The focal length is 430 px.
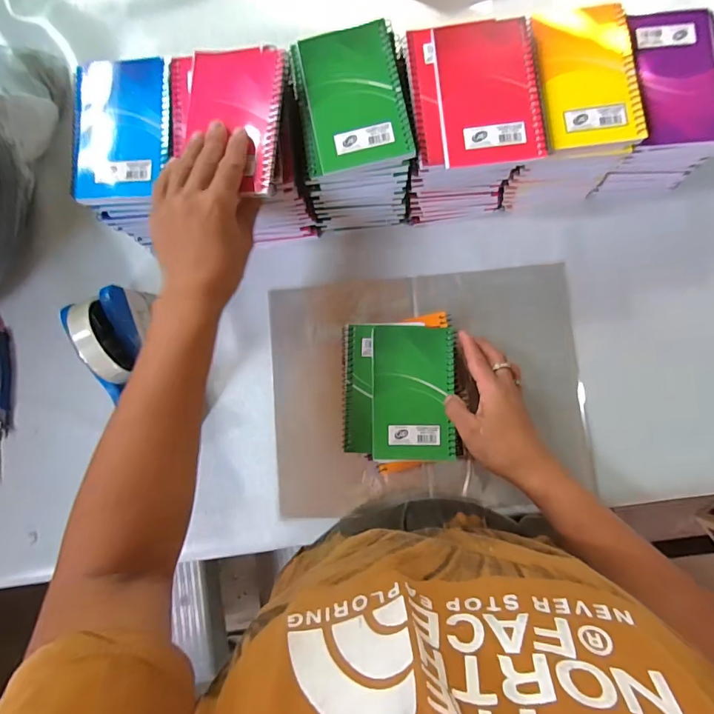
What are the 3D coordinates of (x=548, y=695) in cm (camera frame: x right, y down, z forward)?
(8.3, 14.6, 18.5)

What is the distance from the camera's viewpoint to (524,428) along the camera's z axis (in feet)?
1.177

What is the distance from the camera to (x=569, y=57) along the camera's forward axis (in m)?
0.373

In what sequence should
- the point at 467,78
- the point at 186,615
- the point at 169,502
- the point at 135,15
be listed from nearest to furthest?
the point at 169,502 → the point at 467,78 → the point at 135,15 → the point at 186,615

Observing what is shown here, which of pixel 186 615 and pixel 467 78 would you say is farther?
pixel 186 615

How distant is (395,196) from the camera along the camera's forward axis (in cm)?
42.5

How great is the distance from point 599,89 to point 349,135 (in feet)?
0.720

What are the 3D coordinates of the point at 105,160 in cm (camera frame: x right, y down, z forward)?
(-21.9, -17.1, 37.4)

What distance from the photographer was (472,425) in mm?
372

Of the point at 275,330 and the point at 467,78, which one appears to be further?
the point at 275,330

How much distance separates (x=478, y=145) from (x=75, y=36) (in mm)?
533

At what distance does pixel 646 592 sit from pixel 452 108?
0.400 meters

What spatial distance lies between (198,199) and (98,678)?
0.292 m

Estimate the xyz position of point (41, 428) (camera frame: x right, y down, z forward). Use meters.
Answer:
(-0.367, 0.083, 0.498)

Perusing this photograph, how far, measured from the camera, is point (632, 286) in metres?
0.455

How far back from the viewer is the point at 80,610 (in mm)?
255

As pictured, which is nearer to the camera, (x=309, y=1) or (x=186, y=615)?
(x=309, y=1)

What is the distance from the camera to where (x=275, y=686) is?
203mm

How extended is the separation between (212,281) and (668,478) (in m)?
0.480

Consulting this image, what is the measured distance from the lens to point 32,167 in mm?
500

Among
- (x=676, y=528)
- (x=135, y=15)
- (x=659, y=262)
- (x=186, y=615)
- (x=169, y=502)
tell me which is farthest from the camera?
(x=676, y=528)

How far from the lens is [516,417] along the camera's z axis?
0.361 meters

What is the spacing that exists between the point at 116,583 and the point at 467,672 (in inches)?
8.27
